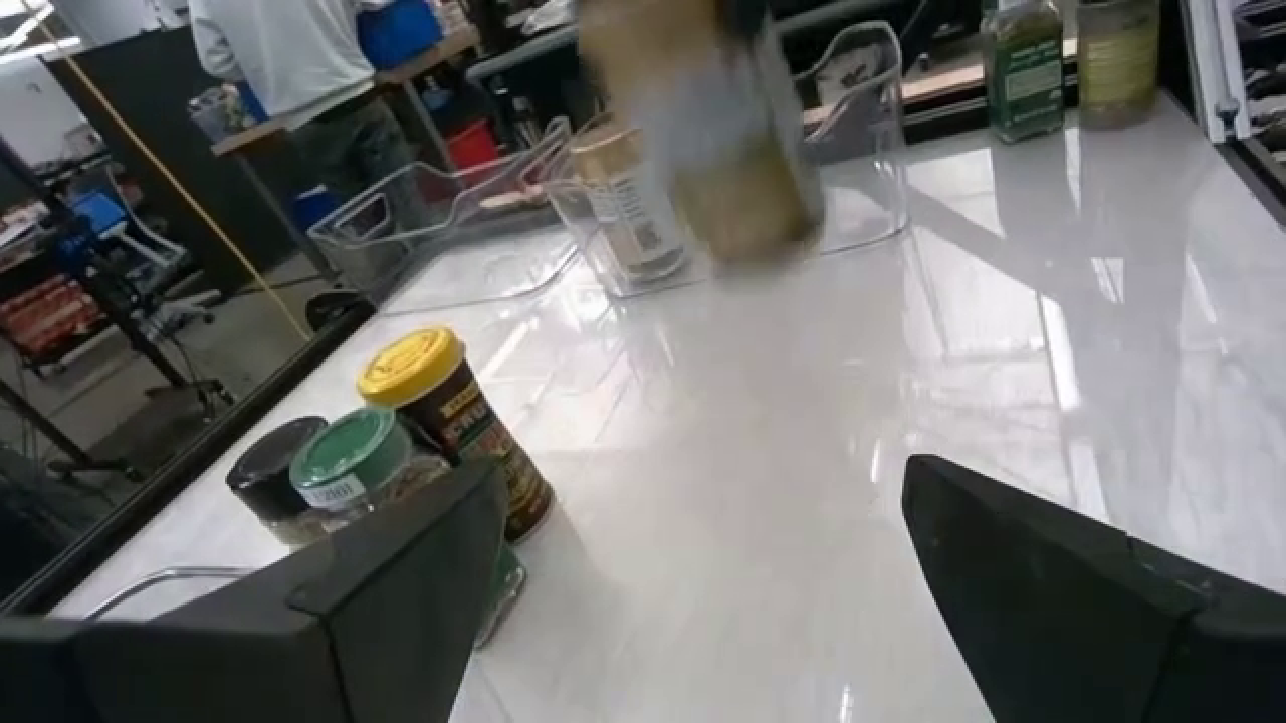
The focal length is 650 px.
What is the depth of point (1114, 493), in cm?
24.0
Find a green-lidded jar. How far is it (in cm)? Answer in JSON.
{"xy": [1029, 61], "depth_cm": 46.6}
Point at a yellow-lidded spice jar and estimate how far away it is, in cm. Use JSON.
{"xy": [416, 380], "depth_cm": 28.1}
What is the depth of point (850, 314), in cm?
39.4
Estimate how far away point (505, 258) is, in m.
0.70
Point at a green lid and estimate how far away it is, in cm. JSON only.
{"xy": [350, 458], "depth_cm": 23.7}
